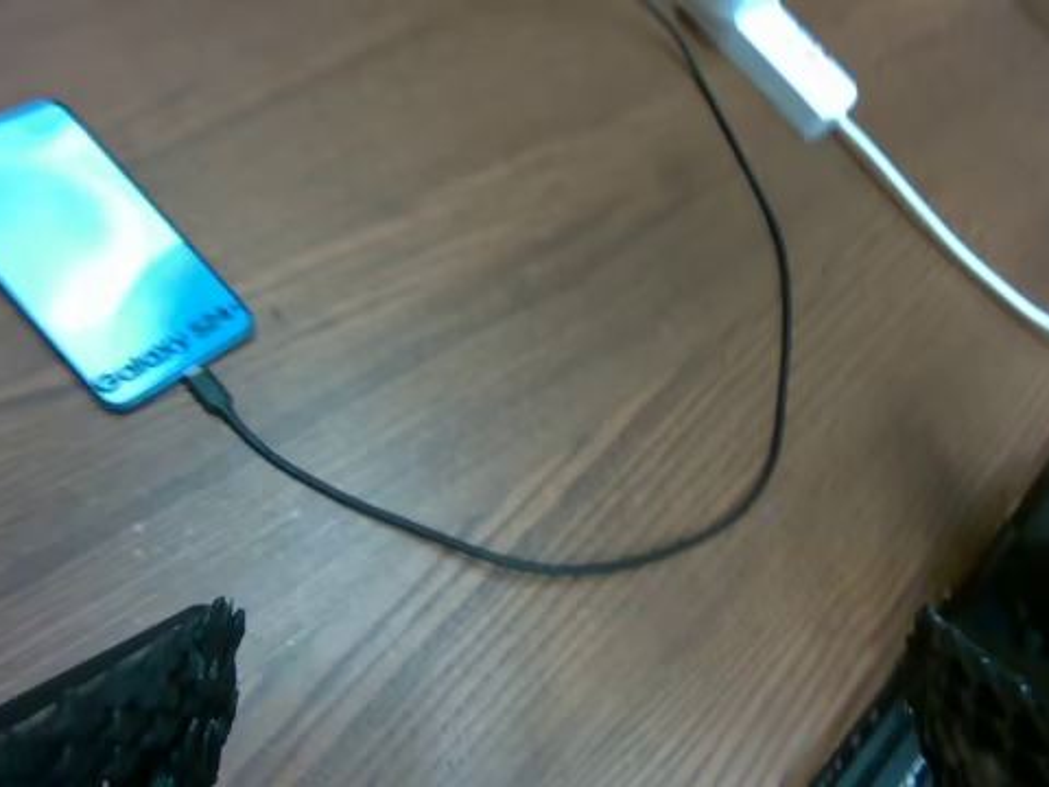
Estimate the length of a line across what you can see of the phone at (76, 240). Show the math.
True size ≈ 7.6 cm
Opposite edges: (11, 298), (138, 188)
Size in the image = sqrt((138 - 11)^2 + (298 - 188)^2) = 168 px
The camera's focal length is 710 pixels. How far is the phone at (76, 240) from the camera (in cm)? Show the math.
Depth = focal length * true size / size in the image = 710 * 7.6 / 168 = 32.1 cm
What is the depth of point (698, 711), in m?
0.346
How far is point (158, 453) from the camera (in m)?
0.313
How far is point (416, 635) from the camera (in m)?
0.319
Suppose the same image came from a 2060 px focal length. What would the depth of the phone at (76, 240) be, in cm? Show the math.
Depth = focal length * true size / size in the image = 2060 * 7.6 / 168 = 93.2 cm
